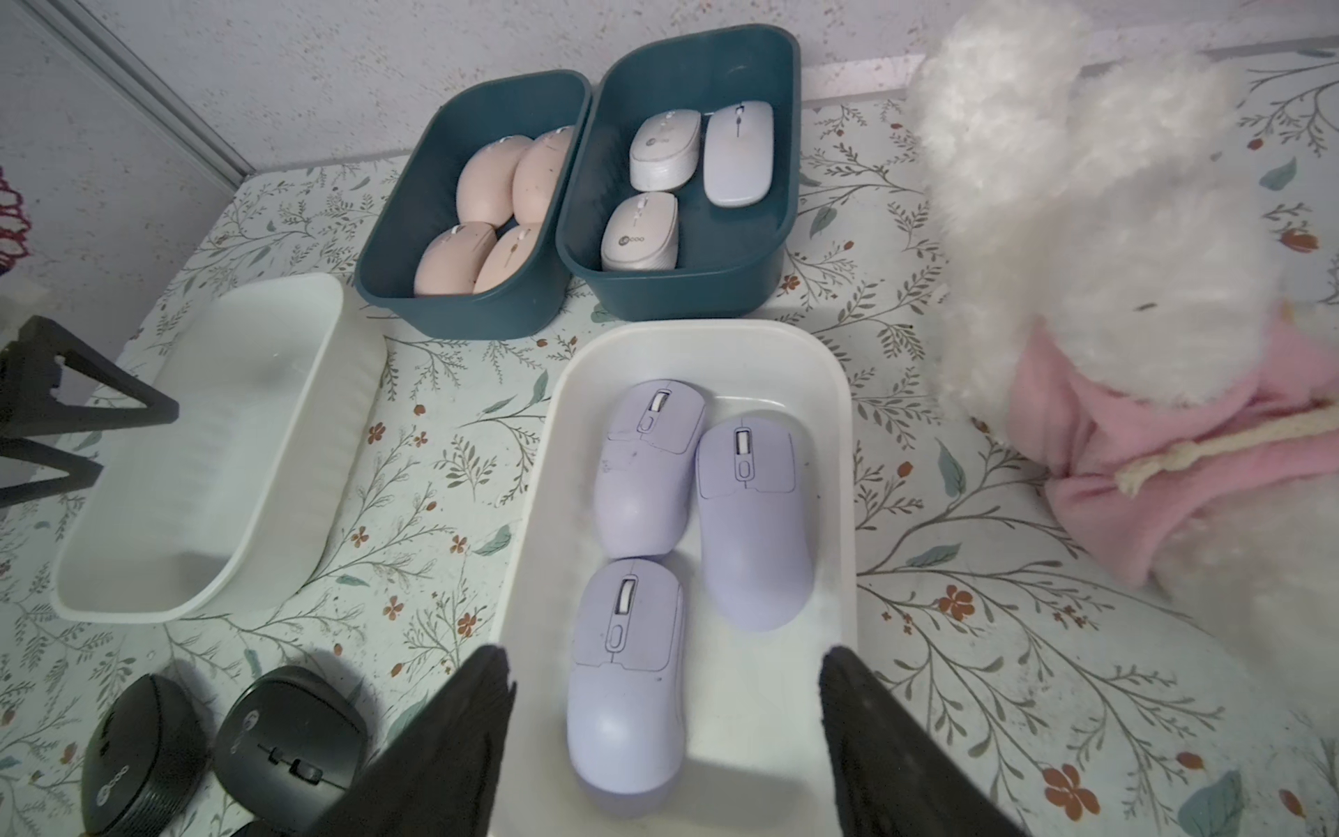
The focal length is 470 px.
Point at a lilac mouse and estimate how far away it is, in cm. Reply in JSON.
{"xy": [625, 684], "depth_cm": 22.4}
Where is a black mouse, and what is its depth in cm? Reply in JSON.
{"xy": [290, 745], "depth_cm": 26.2}
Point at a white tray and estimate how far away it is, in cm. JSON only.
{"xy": [755, 780], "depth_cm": 22.9}
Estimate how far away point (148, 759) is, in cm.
27.5
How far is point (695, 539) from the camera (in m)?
0.288
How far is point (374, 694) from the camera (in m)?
0.291
